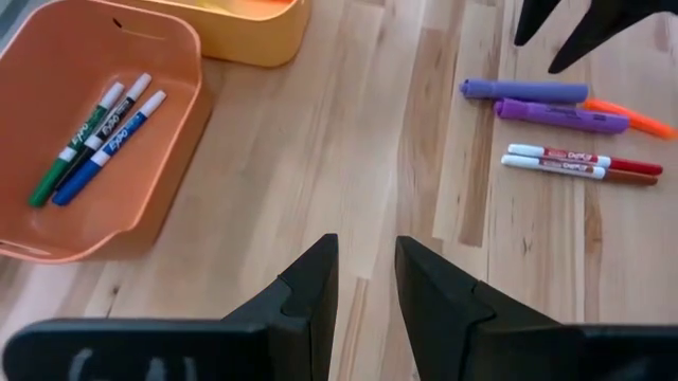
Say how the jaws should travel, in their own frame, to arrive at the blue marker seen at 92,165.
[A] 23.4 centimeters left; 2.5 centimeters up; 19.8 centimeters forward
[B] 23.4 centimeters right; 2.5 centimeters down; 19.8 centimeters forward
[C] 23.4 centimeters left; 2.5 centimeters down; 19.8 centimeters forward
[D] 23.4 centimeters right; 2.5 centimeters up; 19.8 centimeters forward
[C]
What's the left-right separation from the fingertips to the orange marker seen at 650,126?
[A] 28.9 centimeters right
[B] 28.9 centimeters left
[A]
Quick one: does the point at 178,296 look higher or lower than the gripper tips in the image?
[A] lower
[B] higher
[A]
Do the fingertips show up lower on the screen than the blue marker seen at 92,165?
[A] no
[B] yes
[B]
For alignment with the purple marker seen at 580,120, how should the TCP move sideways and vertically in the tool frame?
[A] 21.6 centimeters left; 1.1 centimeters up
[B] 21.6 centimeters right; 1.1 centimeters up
[B]
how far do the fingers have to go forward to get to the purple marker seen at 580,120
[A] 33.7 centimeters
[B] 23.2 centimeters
[B]
